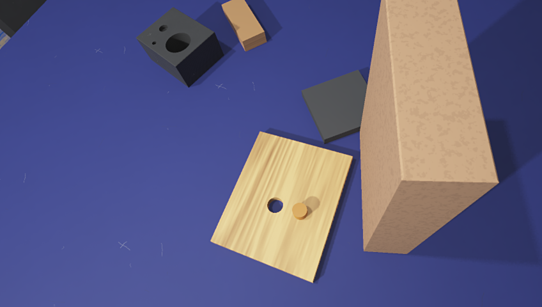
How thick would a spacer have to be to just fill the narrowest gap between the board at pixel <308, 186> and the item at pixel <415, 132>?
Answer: 8 mm.
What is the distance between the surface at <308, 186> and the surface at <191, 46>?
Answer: 212 mm.
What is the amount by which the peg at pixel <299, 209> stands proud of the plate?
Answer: 9 mm.
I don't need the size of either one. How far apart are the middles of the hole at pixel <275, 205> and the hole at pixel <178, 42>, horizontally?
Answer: 224 mm.
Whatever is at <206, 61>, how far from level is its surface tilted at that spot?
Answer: 90 deg.
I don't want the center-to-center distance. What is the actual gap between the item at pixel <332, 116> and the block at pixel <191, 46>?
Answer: 122 mm.
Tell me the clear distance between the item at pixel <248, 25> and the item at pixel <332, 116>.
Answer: 98 mm.
